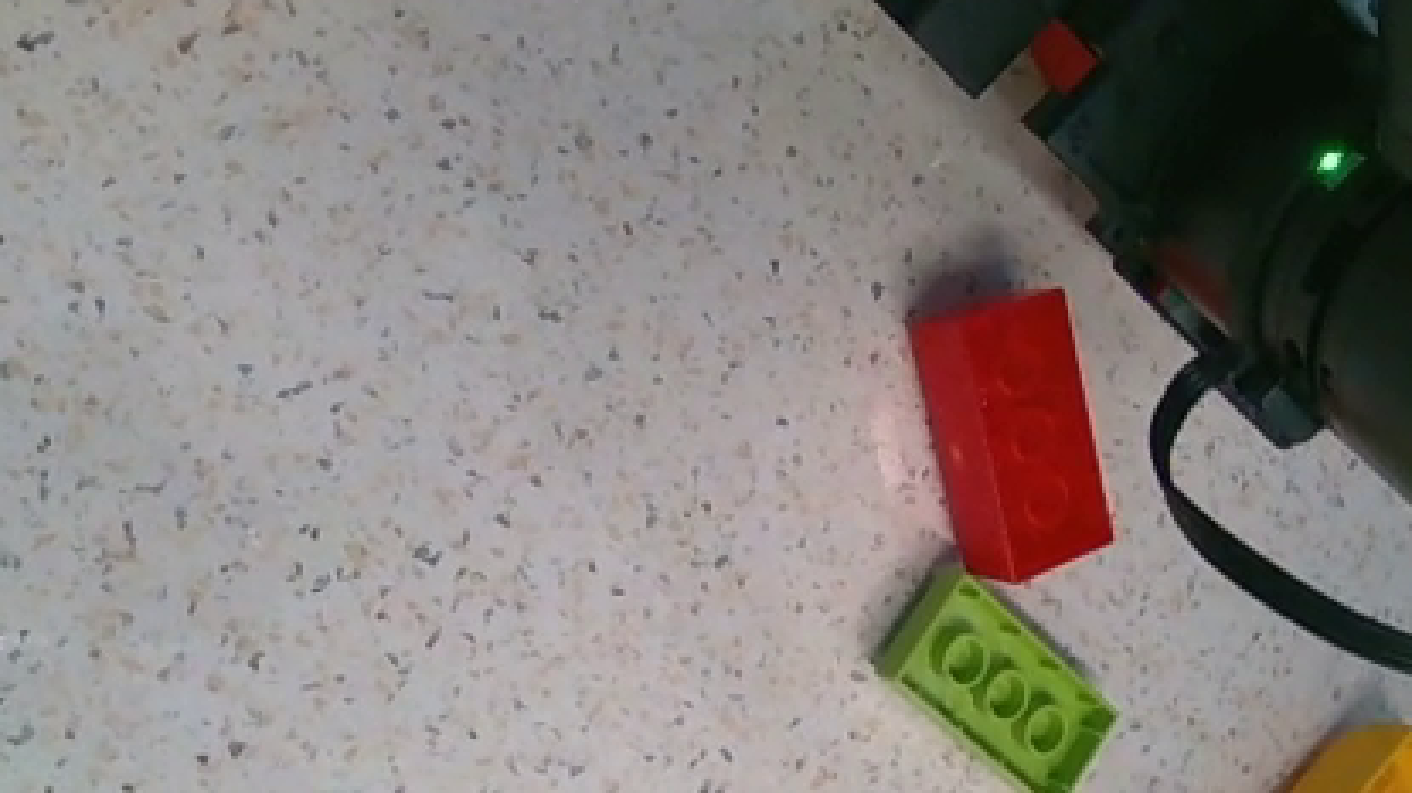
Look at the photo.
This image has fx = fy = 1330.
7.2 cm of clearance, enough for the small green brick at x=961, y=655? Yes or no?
Yes
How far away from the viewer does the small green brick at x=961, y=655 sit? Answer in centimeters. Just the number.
32.2
